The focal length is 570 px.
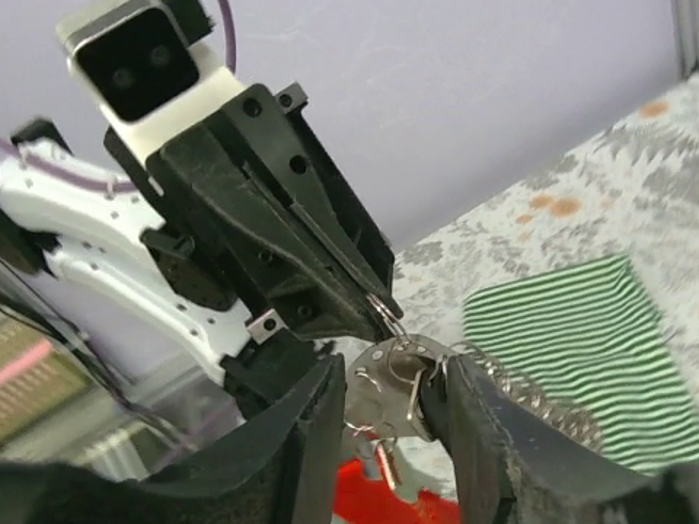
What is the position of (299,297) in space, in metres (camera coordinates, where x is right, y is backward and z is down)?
(-0.021, -0.244, 0.015)

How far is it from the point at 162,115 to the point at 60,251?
0.322 metres

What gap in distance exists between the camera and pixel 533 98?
0.846 meters

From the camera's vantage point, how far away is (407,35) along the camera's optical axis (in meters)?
0.759

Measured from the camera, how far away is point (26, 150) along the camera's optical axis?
1.555ft

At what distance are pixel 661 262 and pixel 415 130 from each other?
38.7 cm

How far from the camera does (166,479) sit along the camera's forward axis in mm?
70

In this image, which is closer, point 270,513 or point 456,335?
point 270,513

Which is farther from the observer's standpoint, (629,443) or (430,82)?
(430,82)

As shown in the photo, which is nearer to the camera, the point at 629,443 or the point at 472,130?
the point at 629,443

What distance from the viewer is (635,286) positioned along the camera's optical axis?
0.546m

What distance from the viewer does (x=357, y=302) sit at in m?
0.196

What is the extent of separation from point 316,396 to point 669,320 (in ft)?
1.683

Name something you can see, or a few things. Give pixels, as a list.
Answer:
- keyring [389, 392]

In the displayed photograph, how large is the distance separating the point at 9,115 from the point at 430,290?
52.3 centimetres

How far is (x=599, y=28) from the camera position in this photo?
32.52 inches

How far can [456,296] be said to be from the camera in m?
0.687

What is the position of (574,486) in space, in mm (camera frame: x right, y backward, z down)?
(26, -63, 26)
